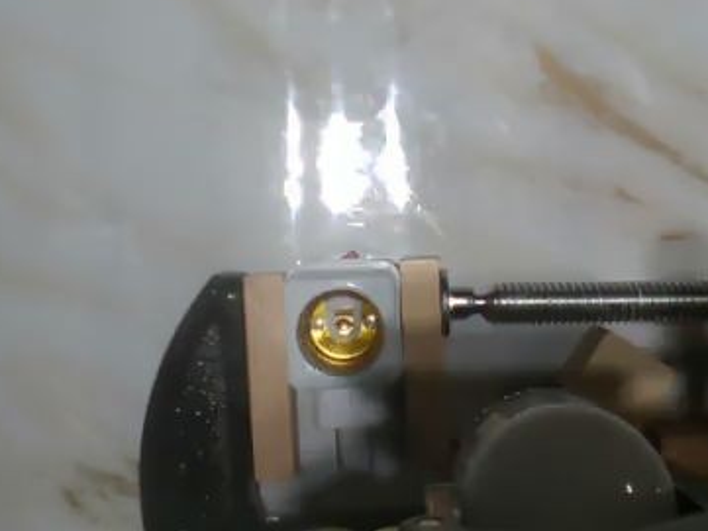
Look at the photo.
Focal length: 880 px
Looking through the camera, the spot at (x=38, y=81) is about 35.6cm away.
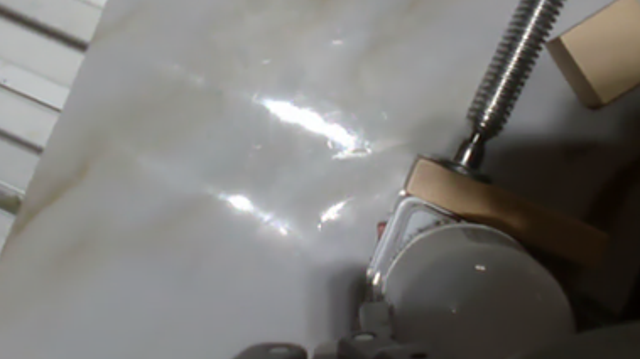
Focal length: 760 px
Looking through the camera, the spot at (x=637, y=189) is about 30.1cm away.
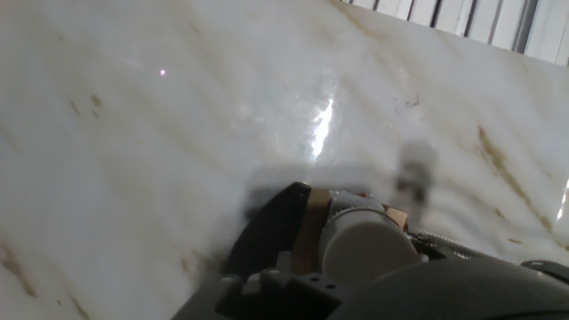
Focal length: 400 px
Looking through the camera, the spot at (x=277, y=102) is about 30.8cm away.
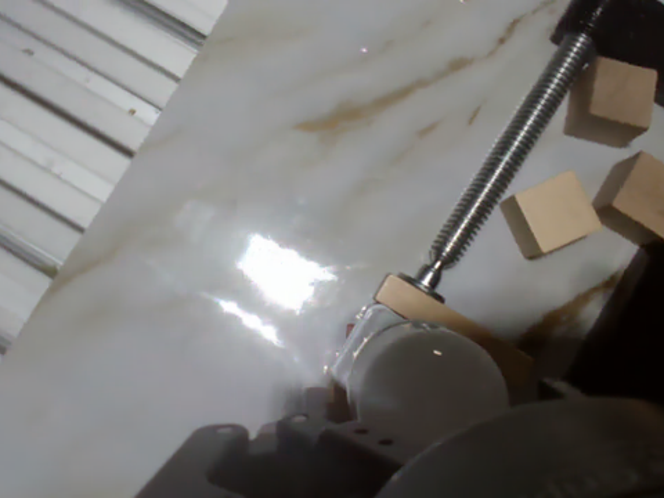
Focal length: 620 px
Looking through the camera, the spot at (x=536, y=180) is about 31.6cm away.
